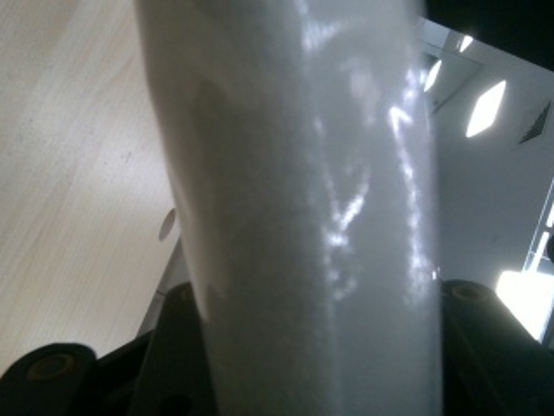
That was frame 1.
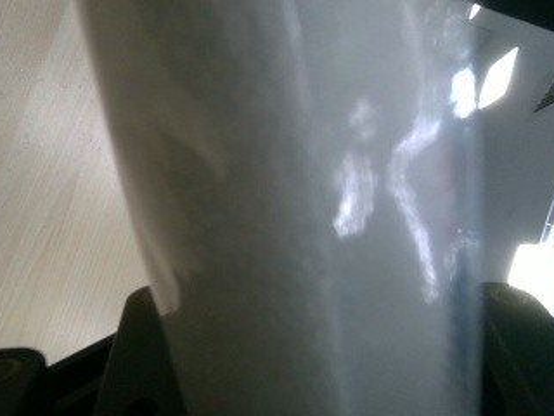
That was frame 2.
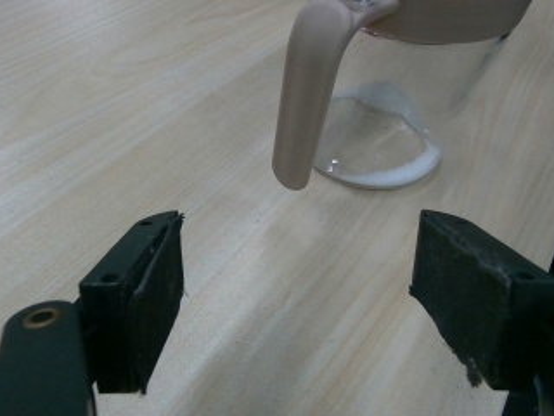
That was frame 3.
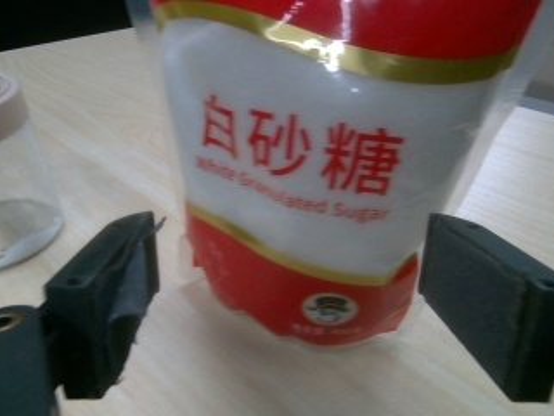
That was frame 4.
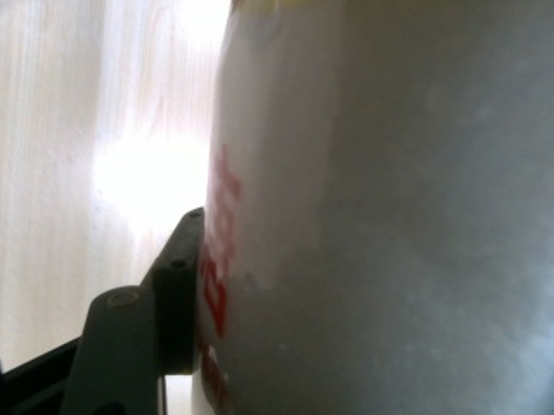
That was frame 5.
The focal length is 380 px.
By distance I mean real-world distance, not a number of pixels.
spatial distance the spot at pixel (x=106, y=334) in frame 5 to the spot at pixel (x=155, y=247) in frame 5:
23 cm
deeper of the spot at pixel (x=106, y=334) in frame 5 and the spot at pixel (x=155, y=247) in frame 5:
the spot at pixel (x=155, y=247) in frame 5
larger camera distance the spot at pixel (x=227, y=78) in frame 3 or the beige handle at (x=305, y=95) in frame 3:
the spot at pixel (x=227, y=78) in frame 3
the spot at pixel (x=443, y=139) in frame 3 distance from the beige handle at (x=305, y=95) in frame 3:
13 cm
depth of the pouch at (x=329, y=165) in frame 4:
12 cm
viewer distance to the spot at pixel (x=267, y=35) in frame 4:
11 cm
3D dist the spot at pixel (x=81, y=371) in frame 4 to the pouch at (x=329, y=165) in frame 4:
8 cm
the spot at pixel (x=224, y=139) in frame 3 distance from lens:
20 cm
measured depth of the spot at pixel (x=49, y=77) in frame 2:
21 cm
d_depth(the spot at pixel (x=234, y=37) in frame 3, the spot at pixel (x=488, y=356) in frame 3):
19 cm
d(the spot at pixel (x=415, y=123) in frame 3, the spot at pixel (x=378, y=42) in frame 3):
10 cm
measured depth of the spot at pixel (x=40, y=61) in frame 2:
20 cm
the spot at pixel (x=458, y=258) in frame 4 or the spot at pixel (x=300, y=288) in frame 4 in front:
the spot at pixel (x=458, y=258) in frame 4
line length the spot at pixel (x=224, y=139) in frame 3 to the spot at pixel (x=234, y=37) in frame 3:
11 cm
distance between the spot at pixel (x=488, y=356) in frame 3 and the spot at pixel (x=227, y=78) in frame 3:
21 cm
